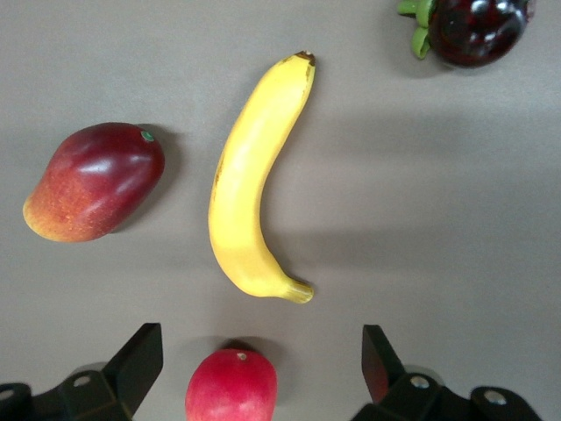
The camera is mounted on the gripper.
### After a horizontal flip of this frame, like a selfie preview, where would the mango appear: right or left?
right

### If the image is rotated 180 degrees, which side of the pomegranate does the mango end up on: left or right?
right

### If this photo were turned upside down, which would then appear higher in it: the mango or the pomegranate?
the pomegranate

